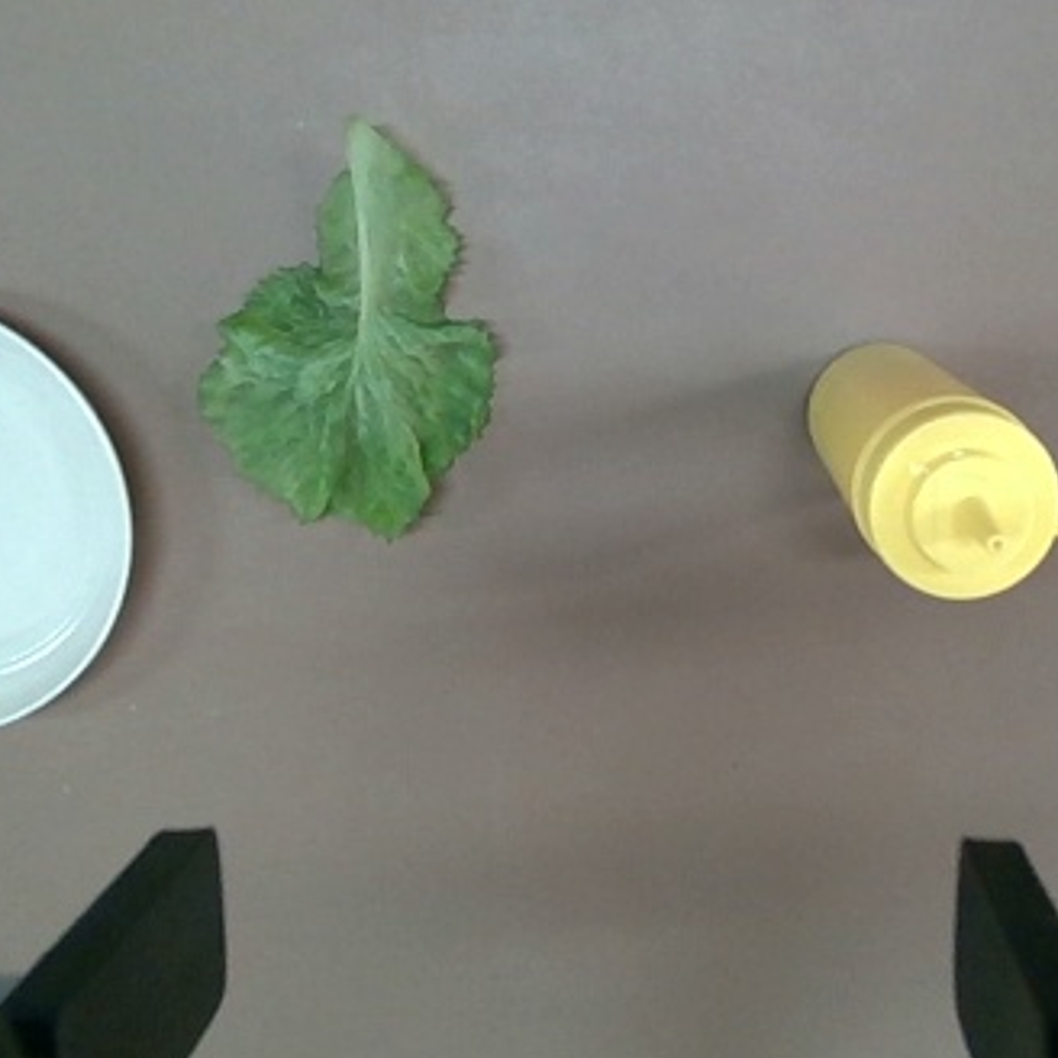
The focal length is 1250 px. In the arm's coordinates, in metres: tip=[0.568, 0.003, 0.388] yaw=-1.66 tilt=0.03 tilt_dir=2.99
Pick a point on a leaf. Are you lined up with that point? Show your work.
Leaf: pixel (343, 395)
Spot straight below the gripper: (653, 417)
Offset right in the image: about -0.131 m
Offset up in the image: about 0.014 m
Image right, in the arm's axes = (cos(yaw), sin(yaw)) = (cos(-1.66), sin(-1.66)) = (-0.089, -0.996)
Image up, in the arm's axes = (-sin(yaw), cos(yaw)) = (0.996, -0.089)
Move = offset right * image right + offset up * image up = -0.131 * (-0.089, -0.996) + 0.014 * (0.996, -0.089) = (0.026, 0.129) m
Target = tip + move = (0.568, 0.003) + (0.026, 0.129) = (0.594, 0.132) m
Length of the move = sqrt(0.026^2 + 0.129^2) = 0.132 m
Lined up (within 0.02 m)? 0.132 >= 0.02, so no
